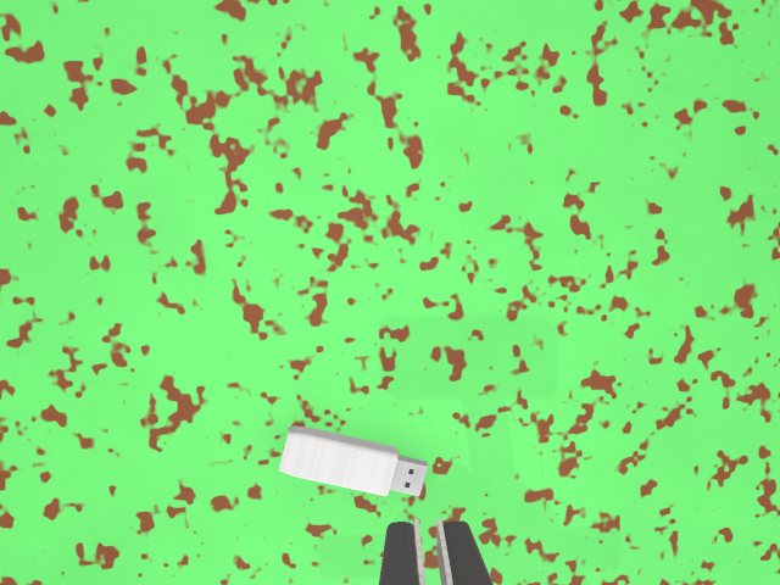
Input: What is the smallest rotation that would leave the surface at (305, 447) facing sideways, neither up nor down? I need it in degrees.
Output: 89
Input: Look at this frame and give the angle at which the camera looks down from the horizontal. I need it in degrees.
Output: 82
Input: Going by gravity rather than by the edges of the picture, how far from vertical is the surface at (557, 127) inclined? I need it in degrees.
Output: 90
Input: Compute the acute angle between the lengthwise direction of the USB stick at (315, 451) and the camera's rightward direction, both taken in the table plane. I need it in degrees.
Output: 15
